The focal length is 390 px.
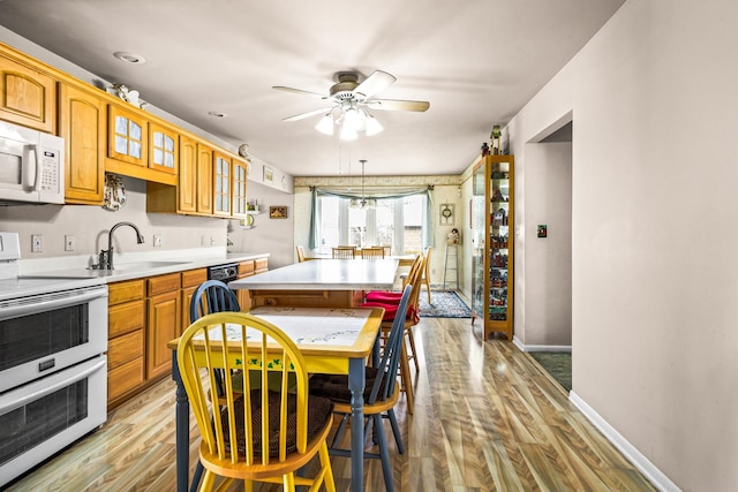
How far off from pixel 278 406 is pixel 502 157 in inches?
144

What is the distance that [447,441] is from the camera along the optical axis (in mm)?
2158

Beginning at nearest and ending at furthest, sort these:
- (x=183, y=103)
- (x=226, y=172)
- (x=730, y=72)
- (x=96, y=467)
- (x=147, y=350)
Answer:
1. (x=730, y=72)
2. (x=96, y=467)
3. (x=147, y=350)
4. (x=183, y=103)
5. (x=226, y=172)

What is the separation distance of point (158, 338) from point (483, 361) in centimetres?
269

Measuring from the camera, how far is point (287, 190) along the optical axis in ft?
26.3

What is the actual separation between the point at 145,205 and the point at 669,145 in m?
3.97

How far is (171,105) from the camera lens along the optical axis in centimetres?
378

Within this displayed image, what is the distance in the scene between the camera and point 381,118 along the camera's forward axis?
425cm

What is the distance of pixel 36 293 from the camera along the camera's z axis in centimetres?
189

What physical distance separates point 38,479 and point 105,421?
51 centimetres

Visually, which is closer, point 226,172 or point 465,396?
point 465,396

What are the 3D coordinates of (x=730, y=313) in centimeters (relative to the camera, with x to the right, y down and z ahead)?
(131, 25, 142)

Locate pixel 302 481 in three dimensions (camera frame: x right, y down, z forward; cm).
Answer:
(-23, 82, 137)

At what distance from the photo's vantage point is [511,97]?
11.7 ft

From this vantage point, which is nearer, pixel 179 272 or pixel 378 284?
pixel 378 284

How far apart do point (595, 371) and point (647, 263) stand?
861mm

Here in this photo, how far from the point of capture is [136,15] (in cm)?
224

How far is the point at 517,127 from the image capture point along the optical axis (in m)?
4.10

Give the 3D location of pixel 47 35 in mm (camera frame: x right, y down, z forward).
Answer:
(-1997, -1312, 2451)

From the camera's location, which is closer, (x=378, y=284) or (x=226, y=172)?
(x=378, y=284)

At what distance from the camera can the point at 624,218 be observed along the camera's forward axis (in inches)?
83.9

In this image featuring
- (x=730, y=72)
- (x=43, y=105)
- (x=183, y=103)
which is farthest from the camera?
(x=183, y=103)

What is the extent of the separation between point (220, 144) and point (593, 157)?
436cm
